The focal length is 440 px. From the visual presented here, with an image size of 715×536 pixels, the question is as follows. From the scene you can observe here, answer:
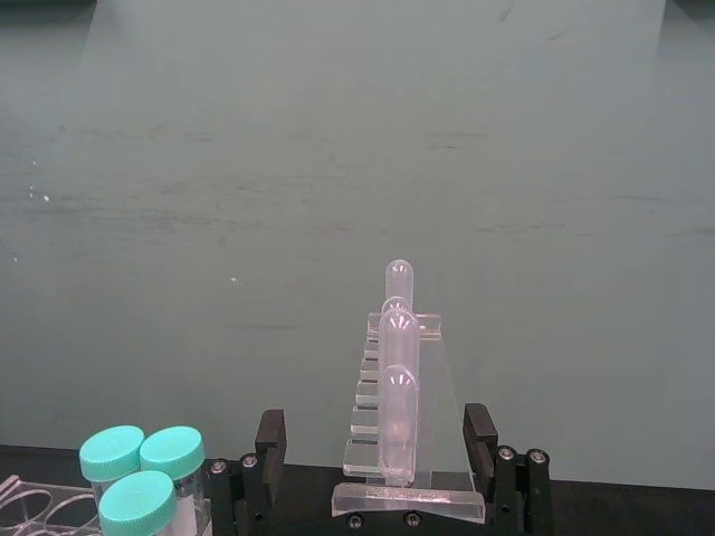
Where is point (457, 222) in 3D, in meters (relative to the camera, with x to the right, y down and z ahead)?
(0.158, -0.072, 0.682)

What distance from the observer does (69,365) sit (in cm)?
83.0

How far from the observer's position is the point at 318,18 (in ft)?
2.03

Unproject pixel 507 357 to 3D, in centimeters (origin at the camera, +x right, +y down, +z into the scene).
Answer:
(25.8, 15.1, 74.6)

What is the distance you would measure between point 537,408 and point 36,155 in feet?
3.13

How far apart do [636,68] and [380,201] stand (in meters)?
0.40

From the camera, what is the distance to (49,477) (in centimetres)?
38.5

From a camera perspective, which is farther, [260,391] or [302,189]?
[260,391]

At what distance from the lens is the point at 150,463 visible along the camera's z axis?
23.9 centimetres

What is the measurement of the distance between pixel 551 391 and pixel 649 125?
44.5 centimetres

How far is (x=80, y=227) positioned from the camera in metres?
0.75

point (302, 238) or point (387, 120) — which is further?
point (302, 238)

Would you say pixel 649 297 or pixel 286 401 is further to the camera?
pixel 286 401

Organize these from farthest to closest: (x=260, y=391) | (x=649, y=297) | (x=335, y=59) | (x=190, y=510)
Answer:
(x=260, y=391) > (x=649, y=297) > (x=335, y=59) > (x=190, y=510)

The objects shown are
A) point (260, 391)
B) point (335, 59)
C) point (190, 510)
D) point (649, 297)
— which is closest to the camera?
point (190, 510)

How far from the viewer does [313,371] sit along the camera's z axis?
0.79 metres

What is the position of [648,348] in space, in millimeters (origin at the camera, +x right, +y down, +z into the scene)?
(476, 130, 709)

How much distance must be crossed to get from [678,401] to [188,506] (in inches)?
31.80

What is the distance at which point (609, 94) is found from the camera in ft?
2.00

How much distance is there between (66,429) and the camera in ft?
2.88

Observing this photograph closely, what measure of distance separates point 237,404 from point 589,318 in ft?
2.09

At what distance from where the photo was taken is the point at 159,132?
68.8 centimetres

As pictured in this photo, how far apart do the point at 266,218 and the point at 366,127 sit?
214mm
